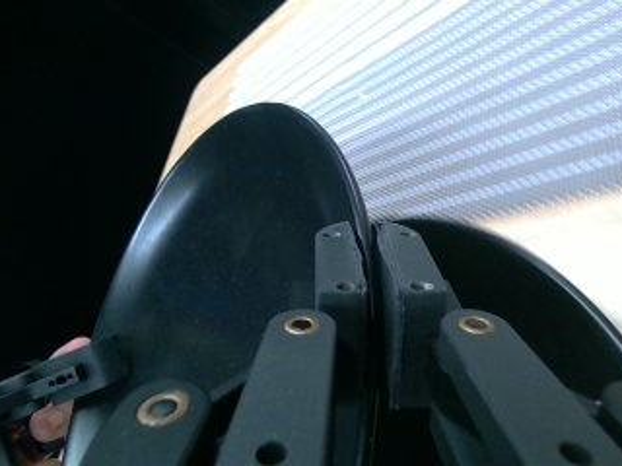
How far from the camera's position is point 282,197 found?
6.53 inches

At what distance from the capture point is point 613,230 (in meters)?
0.143

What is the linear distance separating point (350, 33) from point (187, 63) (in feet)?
3.696

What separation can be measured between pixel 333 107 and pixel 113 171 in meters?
1.018

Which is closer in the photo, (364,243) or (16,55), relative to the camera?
(364,243)

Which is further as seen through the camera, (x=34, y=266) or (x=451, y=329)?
(x=34, y=266)

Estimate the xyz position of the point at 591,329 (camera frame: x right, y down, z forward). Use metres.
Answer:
(0.073, 0.025, 0.106)

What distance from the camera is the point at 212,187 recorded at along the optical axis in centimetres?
20.3

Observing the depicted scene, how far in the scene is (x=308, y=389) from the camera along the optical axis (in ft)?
0.179

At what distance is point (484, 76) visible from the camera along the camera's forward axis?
217 millimetres

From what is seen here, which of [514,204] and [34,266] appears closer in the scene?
[514,204]

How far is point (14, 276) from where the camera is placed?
3.348 feet

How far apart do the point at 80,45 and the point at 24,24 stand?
12.3 centimetres

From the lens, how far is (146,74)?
1.250 metres

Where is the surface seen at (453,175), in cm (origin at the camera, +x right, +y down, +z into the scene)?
(7.2, -2.9, 20.8)

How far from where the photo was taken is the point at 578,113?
169 millimetres

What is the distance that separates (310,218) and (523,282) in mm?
71

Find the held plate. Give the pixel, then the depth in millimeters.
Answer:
[230, 263], 188 millimeters
